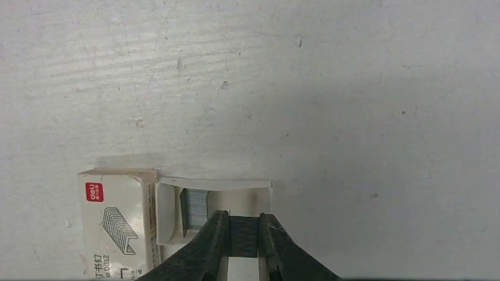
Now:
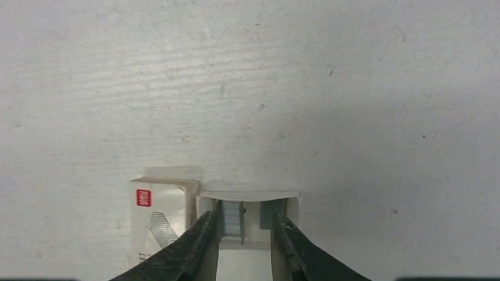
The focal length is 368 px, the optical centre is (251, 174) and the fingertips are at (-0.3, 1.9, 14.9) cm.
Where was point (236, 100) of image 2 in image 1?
[195, 77]
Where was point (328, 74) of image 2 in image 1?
[297, 45]
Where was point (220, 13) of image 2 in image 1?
out of view
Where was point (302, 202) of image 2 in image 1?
[274, 190]
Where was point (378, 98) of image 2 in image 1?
[353, 70]
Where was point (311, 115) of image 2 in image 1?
[280, 92]
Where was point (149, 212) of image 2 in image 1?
[102, 208]
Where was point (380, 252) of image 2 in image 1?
[359, 240]
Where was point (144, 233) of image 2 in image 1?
[98, 231]
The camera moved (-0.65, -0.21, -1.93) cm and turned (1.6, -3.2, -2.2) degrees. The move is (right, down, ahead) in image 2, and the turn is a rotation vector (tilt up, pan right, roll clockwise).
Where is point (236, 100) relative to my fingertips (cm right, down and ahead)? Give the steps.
Match in image 1: (195, 77)
Lens distortion: small
Corrected for the turn = (195, 77) rotated by (-1.6, 3.2, 2.2) degrees = (220, 87)
Parallax in x = 220 − 236 = -16 px
Pixels from centre = 220 − 251 = -31 px
Depth = (focal length × move right − pixels from centre × move ahead) ÷ parallax = (368 × (-0.65) − (-31) × (-1.93)) ÷ (-16) = (-239.2 − 59.83) ÷ (-16) = -299.03 ÷ (-16) = 18.7 cm
Right of the camera = (x − centre x) × depth ÷ focal length = (236 − 251) × 18.7 ÷ 368 = -0.8 cm
Down from the camera = (y − centre y) × depth ÷ focal length = (100 − 174) × 18.7 ÷ 368 = -3.8 cm
Offset = (right, down, depth) − fingertips = (-0.8, -3.8, 18.7) − (-0.3, 1.9, 14.9) = (-0.5, -5.7, 3.8) cm
If I closed now, would that point be between the fingertips? no
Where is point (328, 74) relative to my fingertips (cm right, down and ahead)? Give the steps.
Match in image 1: (297, 45)
Lens distortion: small, but the point shifts too little to triangulate reliably
Depth by eye ≈ 18.3 cm
Right of the camera = (x − centre x) × depth ÷ focal length = (328 − 251) × 18.3 ÷ 368 = 3.8 cm
Down from the camera = (y − centre y) × depth ÷ focal length = (74 − 174) × 18.3 ÷ 368 = -5.0 cm
Offset = (right, down, depth) − fingertips = (3.8, -5.0, 18.3) − (-0.3, 1.9, 14.9) = (4.1, -6.9, 3.4) cm
If I closed now, would that point be between the fingertips? no
